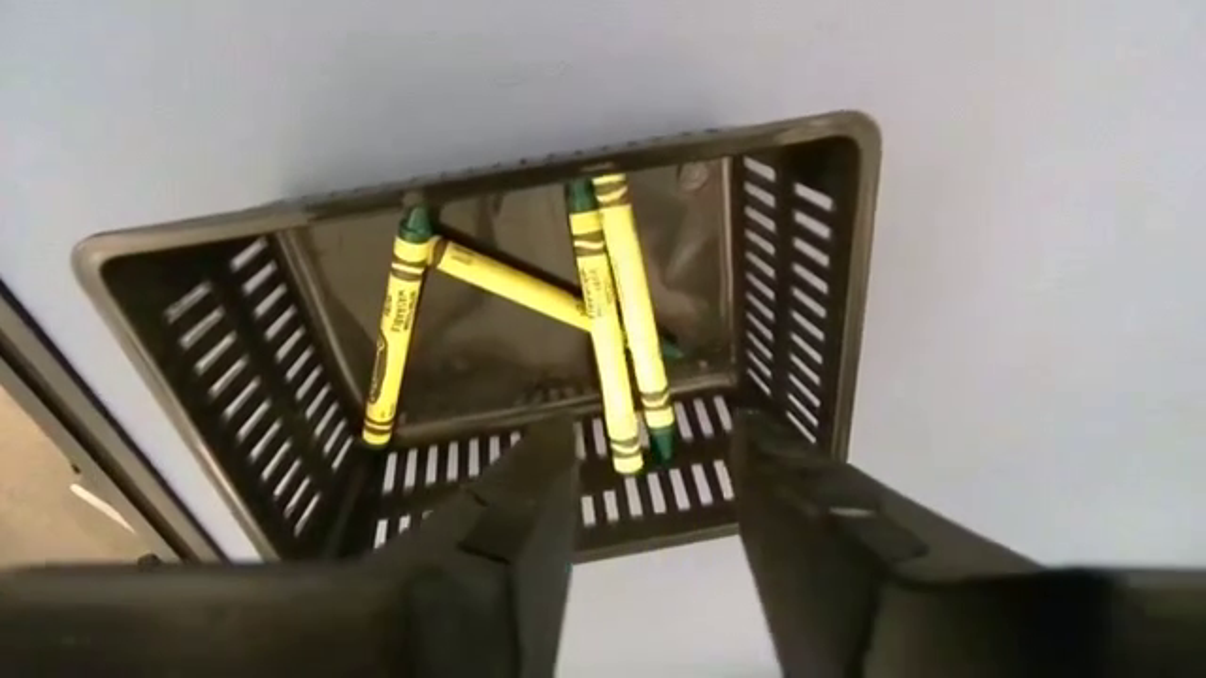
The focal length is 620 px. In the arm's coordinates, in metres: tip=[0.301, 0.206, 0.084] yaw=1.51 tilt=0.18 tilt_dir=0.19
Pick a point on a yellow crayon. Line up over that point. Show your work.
Yellow crayon: pixel (622, 242)
Where the gripper would land: (628, 281)
Error right in the picture ~ -0.002 m
Error up in the picture ~ 0.011 m
Picture right, in the arm's axes = (cos(yaw), sin(yaw)) = (cos(1.51), sin(1.51)) = (0.061, 0.998)
Picture up, in the arm's axes = (-sin(yaw), cos(yaw)) = (-0.998, 0.061)
Move = error right * picture right + error up * picture up = -0.002 * (0.061, 0.998) + 0.011 * (-0.998, 0.061) = (-0.011, -0.001) m
New position = tip + move = (0.301, 0.206) + (-0.011, -0.001) = (0.290, 0.205) m
Distance to move = sqrt((-0.011)**2 + (-0.001)**2) = 0.011 m
Lined up before moving (within 0.02 m)? 0.011 < 0.02, so yes
